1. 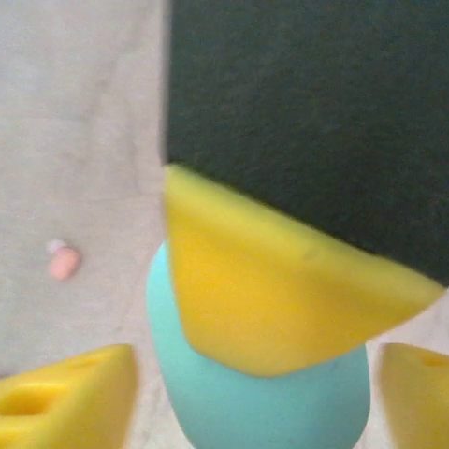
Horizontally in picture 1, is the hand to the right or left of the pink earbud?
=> Right
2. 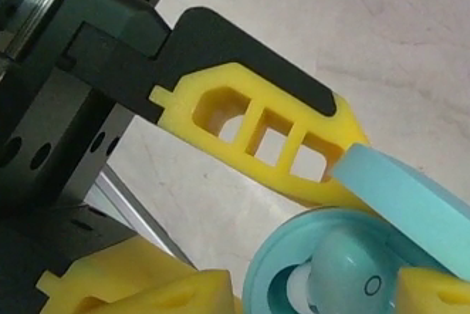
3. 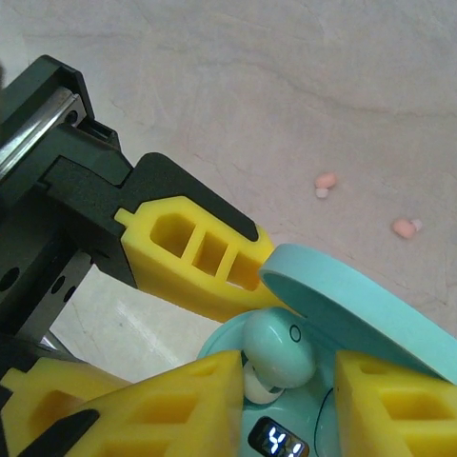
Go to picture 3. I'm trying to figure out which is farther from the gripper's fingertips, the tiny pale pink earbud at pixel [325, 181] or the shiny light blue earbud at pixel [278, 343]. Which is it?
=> The tiny pale pink earbud
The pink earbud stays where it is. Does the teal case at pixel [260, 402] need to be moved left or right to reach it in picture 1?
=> Left
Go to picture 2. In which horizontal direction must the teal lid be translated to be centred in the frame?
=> Left
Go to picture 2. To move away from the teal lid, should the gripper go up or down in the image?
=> Down
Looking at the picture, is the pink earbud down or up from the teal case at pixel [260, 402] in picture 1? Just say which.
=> Up
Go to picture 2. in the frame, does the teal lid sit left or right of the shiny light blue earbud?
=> Right
